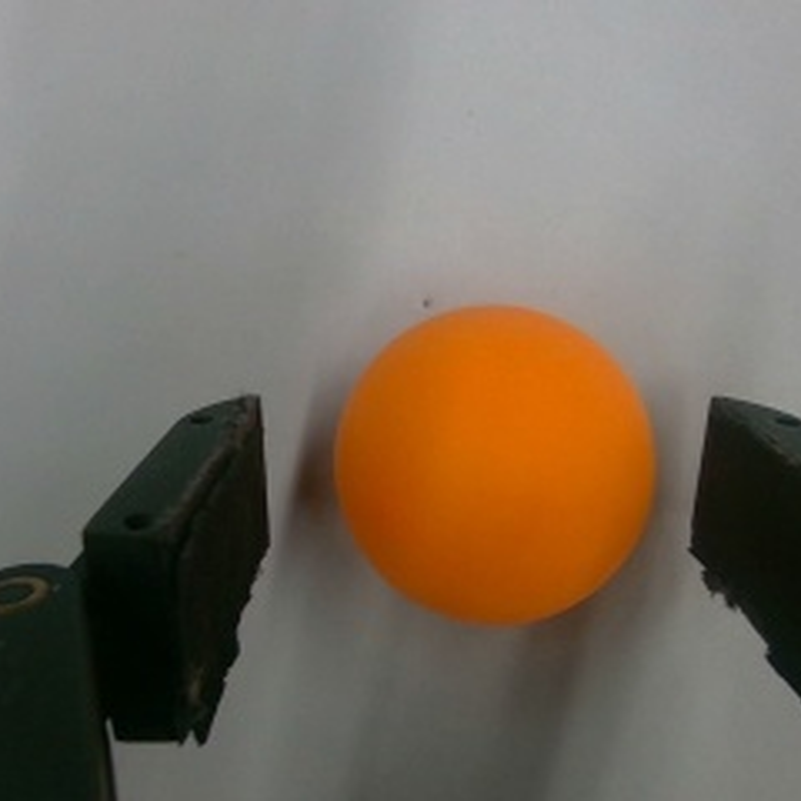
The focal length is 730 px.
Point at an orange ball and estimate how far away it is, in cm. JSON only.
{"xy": [495, 448], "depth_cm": 8.3}
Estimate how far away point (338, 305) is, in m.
0.124
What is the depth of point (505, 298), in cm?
12.2
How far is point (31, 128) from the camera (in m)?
0.130
